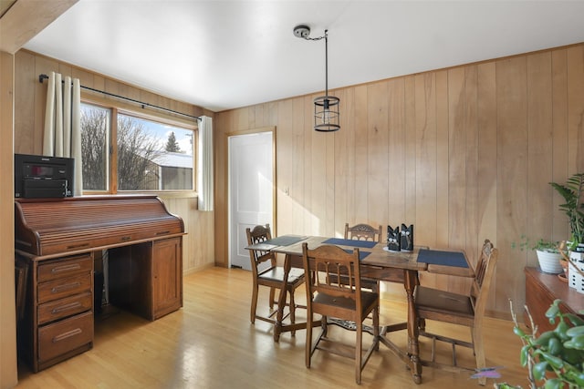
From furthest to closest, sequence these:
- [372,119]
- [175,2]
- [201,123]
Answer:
1. [201,123]
2. [372,119]
3. [175,2]

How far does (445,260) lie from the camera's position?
208 centimetres

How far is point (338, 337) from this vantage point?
8.10 feet

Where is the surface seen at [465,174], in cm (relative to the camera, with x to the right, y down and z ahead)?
(185, -21, 296)

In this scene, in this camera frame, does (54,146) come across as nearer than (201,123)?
Yes

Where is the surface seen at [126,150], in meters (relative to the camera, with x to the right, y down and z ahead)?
(-2.10, -0.55, 3.53)

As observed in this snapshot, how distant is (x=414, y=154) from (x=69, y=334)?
11.9 feet

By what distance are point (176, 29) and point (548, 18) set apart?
2928 millimetres

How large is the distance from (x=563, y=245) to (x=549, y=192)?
519 millimetres

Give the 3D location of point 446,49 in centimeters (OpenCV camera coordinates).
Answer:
(146, -137, 262)

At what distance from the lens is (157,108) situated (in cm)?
380

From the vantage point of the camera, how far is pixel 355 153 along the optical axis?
11.6 ft

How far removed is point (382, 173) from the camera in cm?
337

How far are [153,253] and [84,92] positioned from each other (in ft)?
6.28

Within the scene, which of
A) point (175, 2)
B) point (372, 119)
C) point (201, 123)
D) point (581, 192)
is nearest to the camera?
point (175, 2)

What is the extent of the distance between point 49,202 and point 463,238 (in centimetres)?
390

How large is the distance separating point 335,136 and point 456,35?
165cm

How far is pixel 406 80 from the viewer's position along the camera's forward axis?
322 centimetres

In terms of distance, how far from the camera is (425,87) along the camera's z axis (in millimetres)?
3127

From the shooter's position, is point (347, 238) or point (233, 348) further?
point (347, 238)

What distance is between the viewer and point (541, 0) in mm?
1938

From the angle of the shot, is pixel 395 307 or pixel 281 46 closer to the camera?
pixel 281 46

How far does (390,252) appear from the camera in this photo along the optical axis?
2.29 meters
